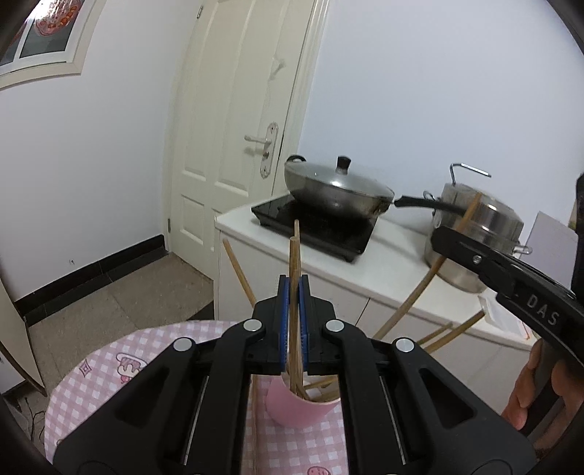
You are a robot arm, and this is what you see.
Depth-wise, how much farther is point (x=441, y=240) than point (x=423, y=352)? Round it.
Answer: 7 cm.
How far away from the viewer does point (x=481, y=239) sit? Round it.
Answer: 39 cm.
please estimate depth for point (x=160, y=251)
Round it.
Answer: 153 cm.
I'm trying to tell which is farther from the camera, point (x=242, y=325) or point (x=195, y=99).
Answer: Point (x=195, y=99).
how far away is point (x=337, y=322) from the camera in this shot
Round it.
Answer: 8 cm.
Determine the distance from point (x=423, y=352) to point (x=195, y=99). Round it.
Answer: 143 cm.
